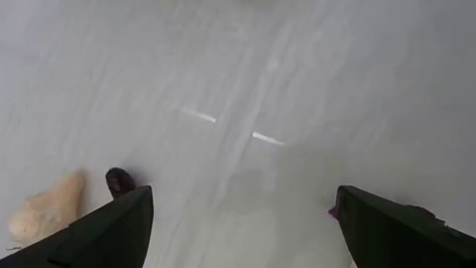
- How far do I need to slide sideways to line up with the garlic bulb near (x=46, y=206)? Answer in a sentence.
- It comes to 13.7 centimeters left.
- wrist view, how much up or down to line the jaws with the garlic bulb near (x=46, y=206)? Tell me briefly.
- Roughly 6.5 centimeters down.
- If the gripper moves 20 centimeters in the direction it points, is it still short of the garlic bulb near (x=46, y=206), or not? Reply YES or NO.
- NO.
